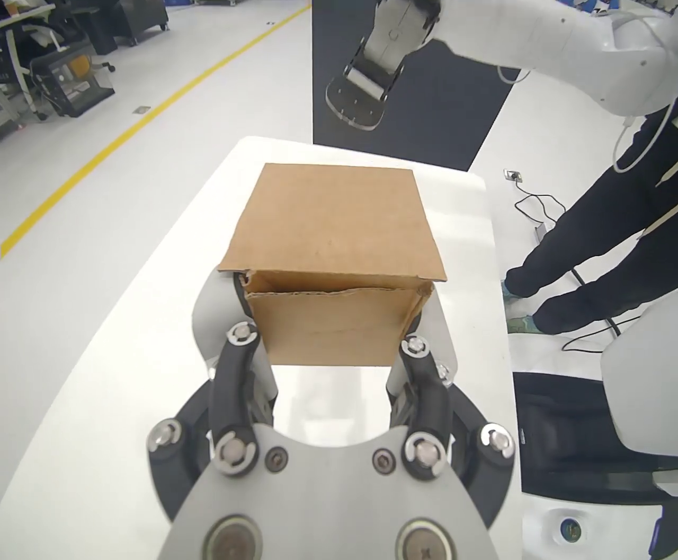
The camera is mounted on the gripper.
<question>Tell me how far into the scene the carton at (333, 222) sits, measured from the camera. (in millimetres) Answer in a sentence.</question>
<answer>In camera coordinates, the carton at (333, 222) has a depth of 109 mm.</answer>
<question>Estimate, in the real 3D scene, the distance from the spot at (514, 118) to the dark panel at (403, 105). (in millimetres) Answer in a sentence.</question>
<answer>The segment joining the spot at (514, 118) and the dark panel at (403, 105) has a length of 2152 mm.</answer>
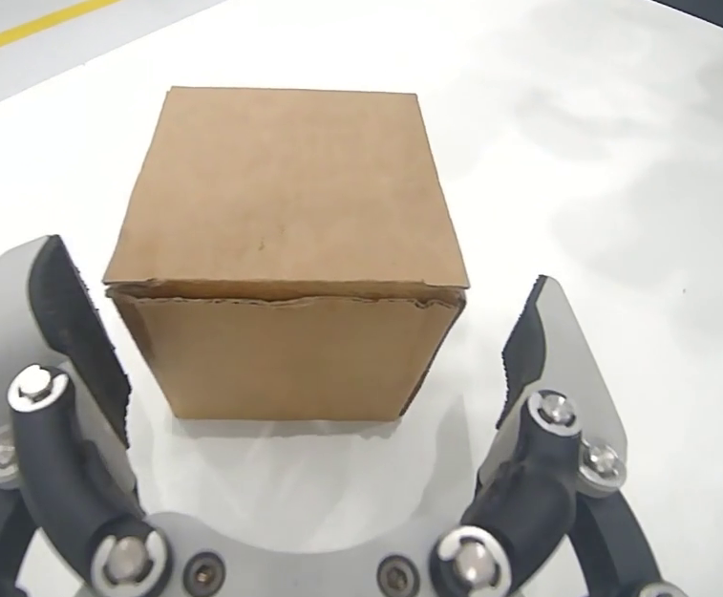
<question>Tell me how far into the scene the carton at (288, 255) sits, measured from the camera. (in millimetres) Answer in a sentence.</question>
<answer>In camera coordinates, the carton at (288, 255) has a depth of 104 mm.</answer>
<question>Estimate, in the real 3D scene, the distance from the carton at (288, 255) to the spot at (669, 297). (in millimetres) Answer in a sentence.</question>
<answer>The segment joining the carton at (288, 255) and the spot at (669, 297) has a length of 195 mm.</answer>
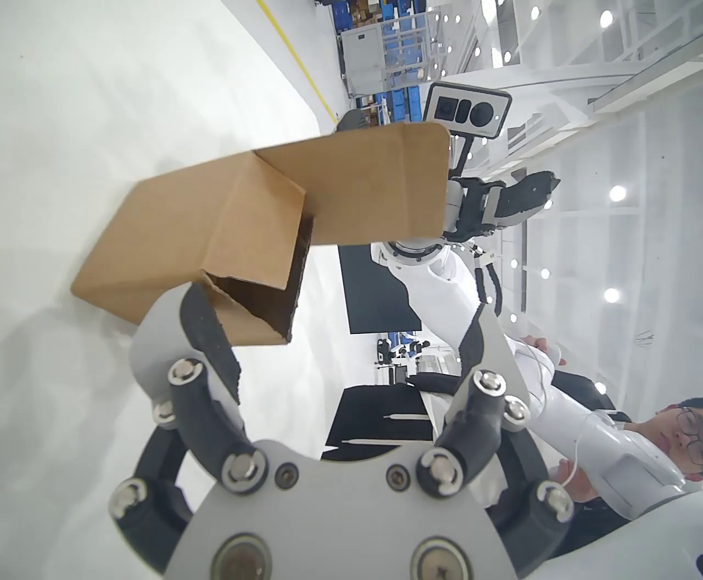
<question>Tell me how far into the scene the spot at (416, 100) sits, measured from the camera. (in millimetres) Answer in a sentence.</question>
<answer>In camera coordinates, the spot at (416, 100) has a depth of 5829 mm.</answer>
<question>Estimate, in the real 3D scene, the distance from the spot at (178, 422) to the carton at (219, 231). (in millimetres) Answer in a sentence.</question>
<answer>The segment joining the spot at (178, 422) and the carton at (219, 231) has a length of 77 mm.</answer>
